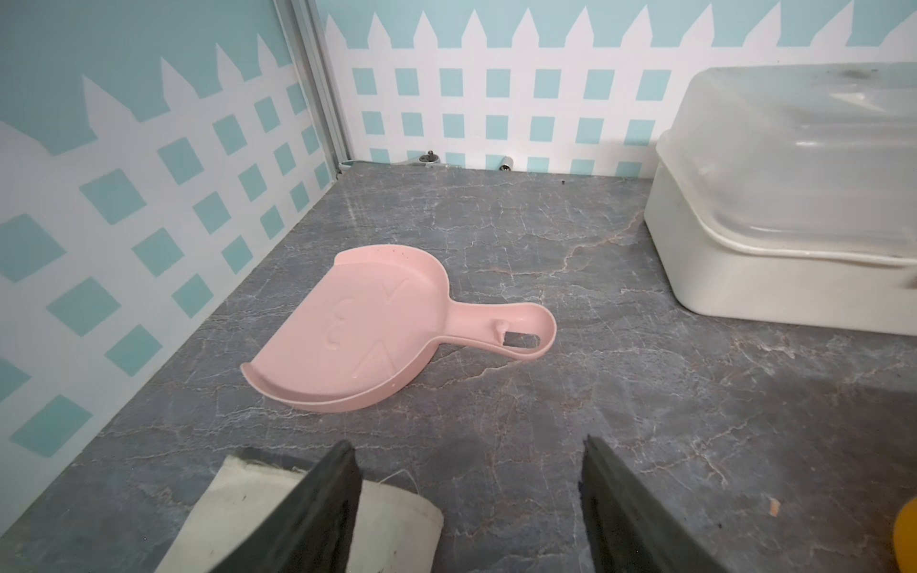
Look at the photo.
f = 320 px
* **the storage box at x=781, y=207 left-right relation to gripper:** right
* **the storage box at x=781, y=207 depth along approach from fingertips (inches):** 5
